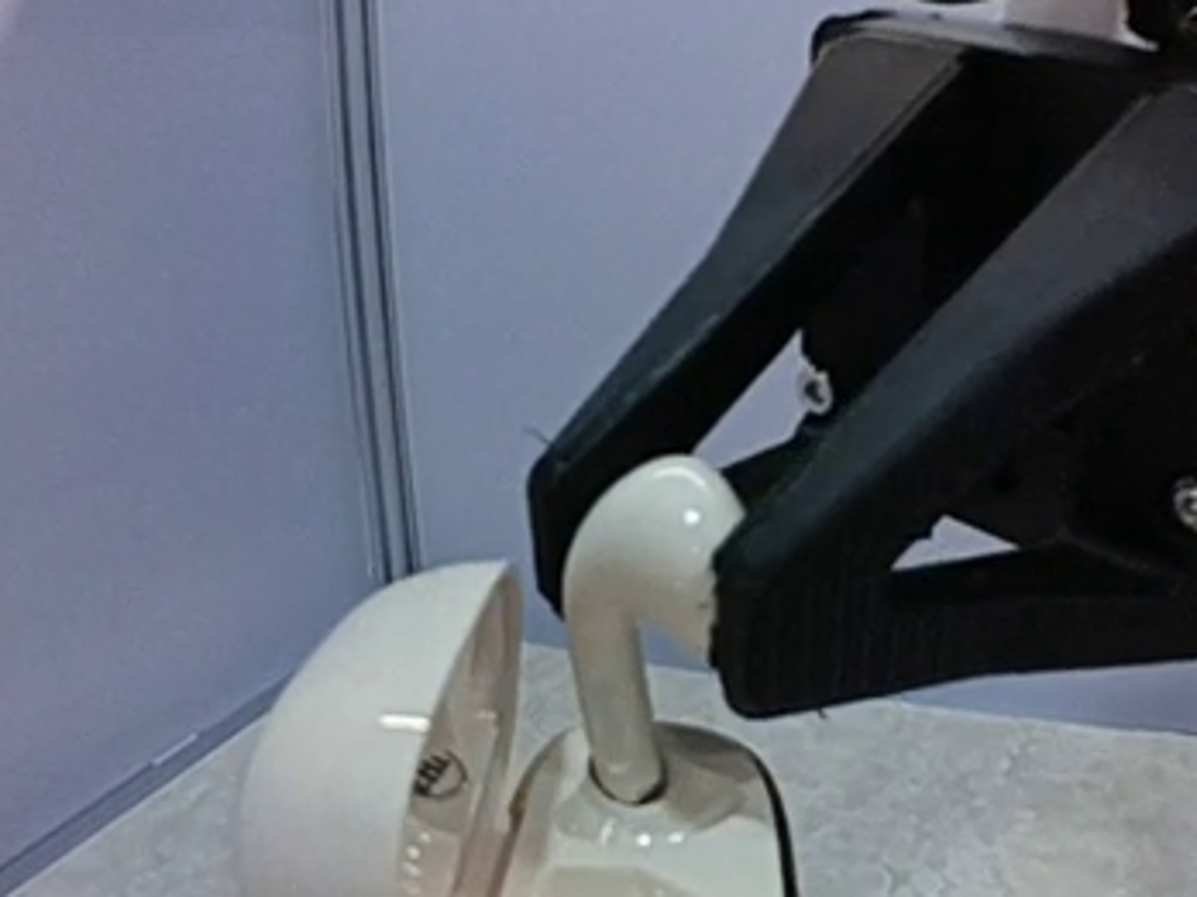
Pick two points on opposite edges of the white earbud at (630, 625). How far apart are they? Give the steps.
Actual span ~ 2.7 cm
Endpoints: (595, 766), (675, 453)
Span in the image = sqrt((675 - 595)**2 + (766 - 453)**2) = 323 px
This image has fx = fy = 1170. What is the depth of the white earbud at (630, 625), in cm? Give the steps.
Distance = focal length * actual span / span in the image = 1170 * 2.7 / 323 = 9.8 cm
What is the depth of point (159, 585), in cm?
75.0
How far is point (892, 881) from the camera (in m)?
0.59
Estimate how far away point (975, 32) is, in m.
0.14
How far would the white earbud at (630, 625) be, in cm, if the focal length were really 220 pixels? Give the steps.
Distance = focal length * actual span / span in the image = 220 * 2.7 / 323 = 1.8 cm
